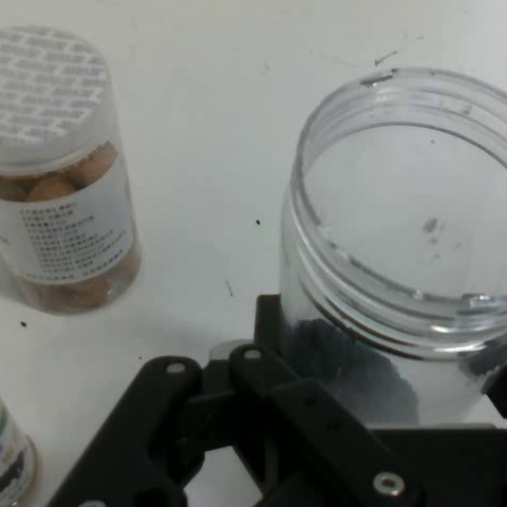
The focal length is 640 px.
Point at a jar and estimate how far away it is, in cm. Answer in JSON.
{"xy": [26, 121], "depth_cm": 22.3}
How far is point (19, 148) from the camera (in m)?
0.219
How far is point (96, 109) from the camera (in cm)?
23.1
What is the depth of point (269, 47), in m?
0.440
